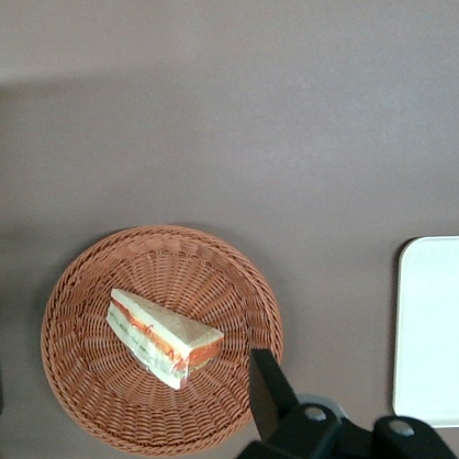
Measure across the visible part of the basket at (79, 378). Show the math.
True size ~ 28.9 cm
Edge pixels: (107, 443), (211, 235)
Apparent size = sqrt((211 - 107)**2 + (443 - 235)**2) = 233 px
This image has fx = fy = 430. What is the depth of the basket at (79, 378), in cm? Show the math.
Depth = focal length * true size / apparent size = 430 * 28.9 / 233 = 53.3 cm
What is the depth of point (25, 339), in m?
0.570
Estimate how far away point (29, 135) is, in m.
0.538
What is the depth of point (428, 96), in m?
0.528
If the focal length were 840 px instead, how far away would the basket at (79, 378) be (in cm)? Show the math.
Depth = focal length * true size / apparent size = 840 * 28.9 / 233 = 104.2 cm
